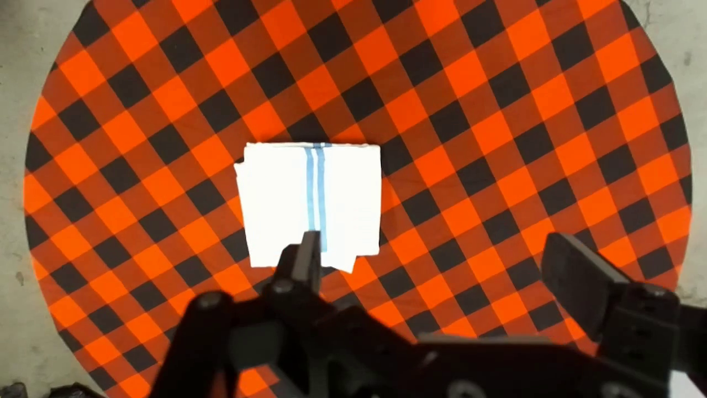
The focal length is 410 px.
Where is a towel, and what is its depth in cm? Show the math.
Pixel: (307, 183)
Edges: (241, 204), (380, 209)
Apparent size = sqrt((380 - 241)^2 + (209 - 204)^2) = 139 px
Physical size ≈ 18.1 cm
Distance = focal length * physical size / apparent size = 410 * 18.1 / 139 = 53.4 cm
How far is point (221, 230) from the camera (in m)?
0.555
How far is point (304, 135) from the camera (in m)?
0.512
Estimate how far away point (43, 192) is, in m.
0.542
